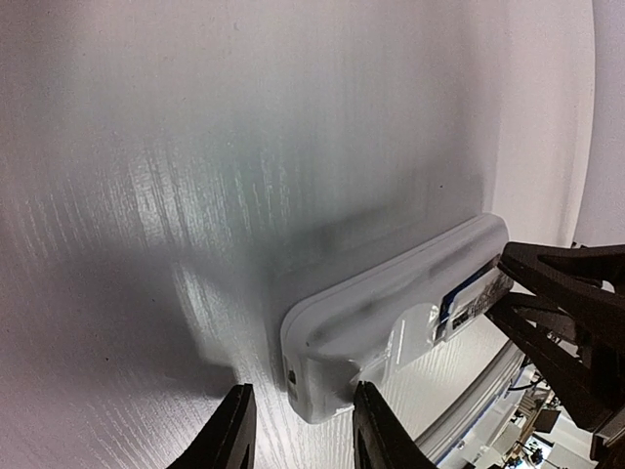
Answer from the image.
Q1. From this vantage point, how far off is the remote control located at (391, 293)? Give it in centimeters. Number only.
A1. 10.1

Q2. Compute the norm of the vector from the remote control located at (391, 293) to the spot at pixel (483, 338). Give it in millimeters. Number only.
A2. 201

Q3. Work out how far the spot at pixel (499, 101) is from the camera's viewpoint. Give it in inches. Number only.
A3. 5.7

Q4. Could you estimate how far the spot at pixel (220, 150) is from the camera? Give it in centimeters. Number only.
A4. 7.2

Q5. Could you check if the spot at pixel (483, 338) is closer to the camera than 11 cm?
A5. No

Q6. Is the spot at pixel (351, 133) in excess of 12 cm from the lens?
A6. No

